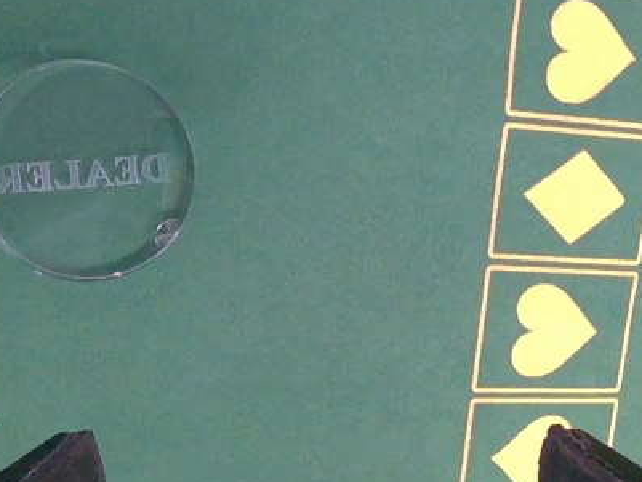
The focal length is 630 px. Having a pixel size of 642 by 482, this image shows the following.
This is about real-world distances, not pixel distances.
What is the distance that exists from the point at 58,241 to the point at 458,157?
121 millimetres

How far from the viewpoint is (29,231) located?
0.566ft

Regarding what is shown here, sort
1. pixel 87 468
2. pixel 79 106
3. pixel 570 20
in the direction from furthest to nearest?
pixel 570 20 → pixel 79 106 → pixel 87 468

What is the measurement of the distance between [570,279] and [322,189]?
9.0 cm

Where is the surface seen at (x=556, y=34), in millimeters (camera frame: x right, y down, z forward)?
(73, -64, 195)

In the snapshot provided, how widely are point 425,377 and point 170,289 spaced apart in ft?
0.284

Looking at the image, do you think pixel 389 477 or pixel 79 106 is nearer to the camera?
pixel 79 106

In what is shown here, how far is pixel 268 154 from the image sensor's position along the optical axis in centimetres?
18.5

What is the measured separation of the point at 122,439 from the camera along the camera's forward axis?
0.627 feet

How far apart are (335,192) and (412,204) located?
0.081 ft

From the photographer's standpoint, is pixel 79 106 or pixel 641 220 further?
pixel 641 220

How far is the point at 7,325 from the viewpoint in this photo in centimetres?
17.9

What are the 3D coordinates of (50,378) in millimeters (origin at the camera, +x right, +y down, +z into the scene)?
(-80, 41, 184)

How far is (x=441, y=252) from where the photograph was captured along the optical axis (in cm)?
20.0

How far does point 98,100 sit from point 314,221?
7.0 cm

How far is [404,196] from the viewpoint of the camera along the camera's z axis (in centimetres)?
19.5

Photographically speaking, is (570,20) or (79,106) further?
(570,20)

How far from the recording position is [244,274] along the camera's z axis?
19.0 centimetres

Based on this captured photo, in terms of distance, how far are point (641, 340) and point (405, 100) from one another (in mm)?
119

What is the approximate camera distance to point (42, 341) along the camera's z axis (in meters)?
0.182

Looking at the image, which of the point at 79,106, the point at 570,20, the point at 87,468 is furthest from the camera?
the point at 570,20

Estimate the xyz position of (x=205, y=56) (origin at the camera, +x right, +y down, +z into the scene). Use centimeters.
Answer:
(-3.3, -5.2, 17.8)

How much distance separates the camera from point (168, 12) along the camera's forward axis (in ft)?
0.571
